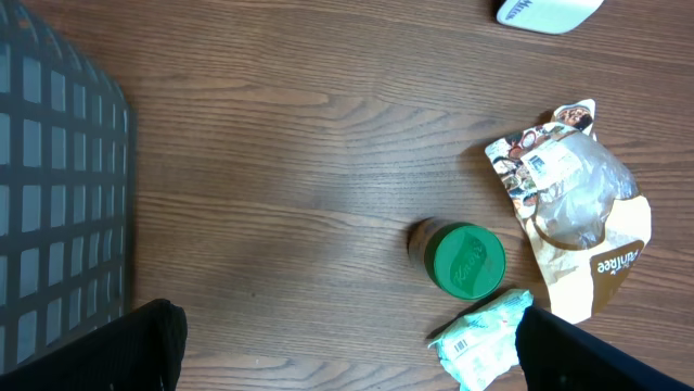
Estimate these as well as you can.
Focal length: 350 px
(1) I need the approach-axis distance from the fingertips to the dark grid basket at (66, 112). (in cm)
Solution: 15.0
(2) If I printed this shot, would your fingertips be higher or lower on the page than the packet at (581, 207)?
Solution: lower
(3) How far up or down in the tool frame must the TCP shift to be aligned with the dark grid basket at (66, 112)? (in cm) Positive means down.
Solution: -2.3
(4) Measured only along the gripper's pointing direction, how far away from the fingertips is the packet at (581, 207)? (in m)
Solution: 0.247
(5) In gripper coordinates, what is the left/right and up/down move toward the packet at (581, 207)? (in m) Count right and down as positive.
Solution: (+0.239, +0.096)
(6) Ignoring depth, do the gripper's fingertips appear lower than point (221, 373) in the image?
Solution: no
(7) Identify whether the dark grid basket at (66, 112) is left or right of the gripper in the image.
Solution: left
